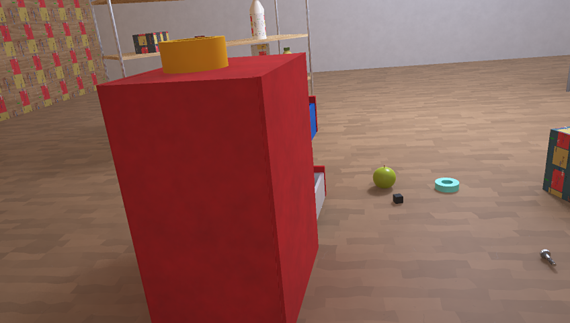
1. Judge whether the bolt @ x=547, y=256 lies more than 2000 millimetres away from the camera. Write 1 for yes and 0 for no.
0
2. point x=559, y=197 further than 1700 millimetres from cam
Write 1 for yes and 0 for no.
0
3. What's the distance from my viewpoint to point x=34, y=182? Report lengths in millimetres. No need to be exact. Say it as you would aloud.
one thousand five hundred fifty-eight millimetres
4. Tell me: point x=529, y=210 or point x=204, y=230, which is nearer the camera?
point x=204, y=230
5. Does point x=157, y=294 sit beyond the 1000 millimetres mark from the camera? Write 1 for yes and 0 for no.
0
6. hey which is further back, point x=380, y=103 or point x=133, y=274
point x=380, y=103
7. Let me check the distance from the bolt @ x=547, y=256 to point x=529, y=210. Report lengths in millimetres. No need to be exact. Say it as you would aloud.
two hundred thirty-six millimetres
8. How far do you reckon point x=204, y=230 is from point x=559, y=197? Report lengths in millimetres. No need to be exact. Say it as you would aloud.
nine hundred sixty millimetres
